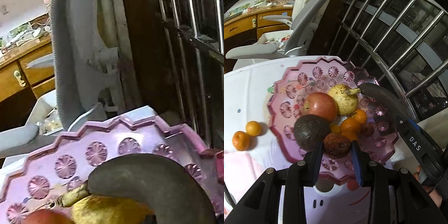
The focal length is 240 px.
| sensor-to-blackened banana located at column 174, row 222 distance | 9.5 cm |
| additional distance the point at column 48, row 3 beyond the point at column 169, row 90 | 43.7 cm |
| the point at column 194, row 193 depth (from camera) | 10.4 cm |
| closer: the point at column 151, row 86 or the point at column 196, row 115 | the point at column 196, row 115 |
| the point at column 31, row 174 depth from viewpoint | 28.1 cm |
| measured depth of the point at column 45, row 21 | 146.2 cm |
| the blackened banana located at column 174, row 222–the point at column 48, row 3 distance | 151.6 cm |
